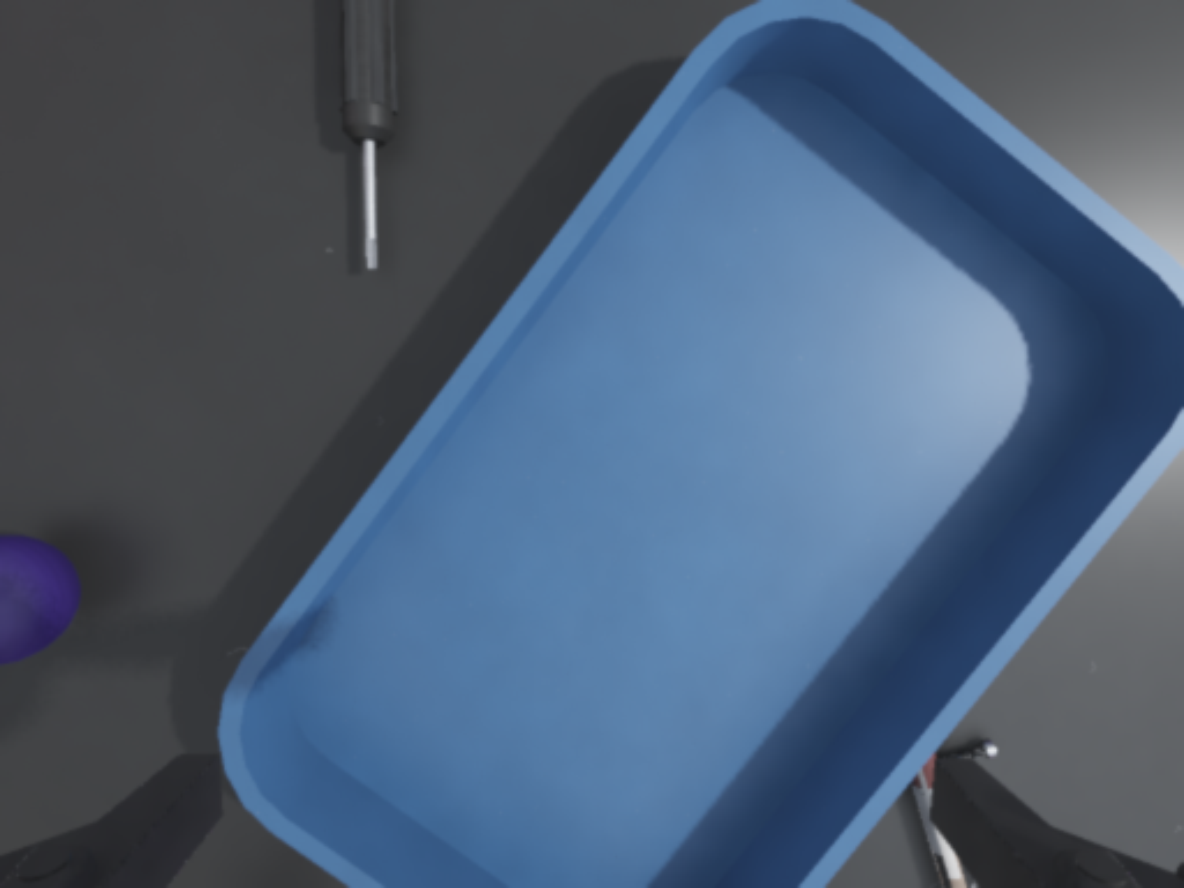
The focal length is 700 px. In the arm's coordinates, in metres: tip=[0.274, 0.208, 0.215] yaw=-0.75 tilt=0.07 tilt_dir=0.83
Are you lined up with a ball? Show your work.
Ball: at (33, 595)
Going straight down, the gripper lands at: (581, 546)
Gap right in the picture ≈ -0.176 m
Gap up in the picture ≈ -0.012 m
Picture right, in the arm's axes = (cos(yaw), sin(yaw)) = (cos(-0.75), sin(-0.75)) = (0.732, -0.682)
Picture up, in the arm's axes = (-sin(yaw), cos(yaw)) = (0.682, 0.732)
Move = gap right × picture right + gap up × picture up = -0.176 × (0.732, -0.682) + (-0.012) × (0.682, 0.732) = (-0.137, 0.111) m
New position = tip + move = (0.274, 0.208) + (-0.137, 0.111) = (0.137, 0.319) m
Length of the move = √((-0.137)² + 0.111²) = 0.176 m
Lined up (within 0.02 m)? 0.176 ≥ 0.02, so no
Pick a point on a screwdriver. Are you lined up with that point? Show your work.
Screwdriver: at (366, 89)
Going straight down, the gripper lands at: (581, 546)
Gap right in the picture ≈ -0.072 m
Gap up in the picture ≈ 0.153 m
Picture right, in the arm's axes = (cos(yaw), sin(yaw)) = (cos(-0.75), sin(-0.75)) = (0.732, -0.682)
Picture up, in the arm's axes = (-sin(yaw), cos(yaw)) = (0.682, 0.732)
Move = gap right × picture right + gap up × picture up = -0.072 × (0.732, -0.682) + 0.153 × (0.682, 0.732) = (0.052, 0.161) m
New position = tip + move = (0.274, 0.208) + (0.052, 0.161) = (0.326, 0.369) m
Length of the move = √(0.052² + 0.161²) = 0.169 m
Lined up (within 0.02 m)? 0.169 ≥ 0.02, so no
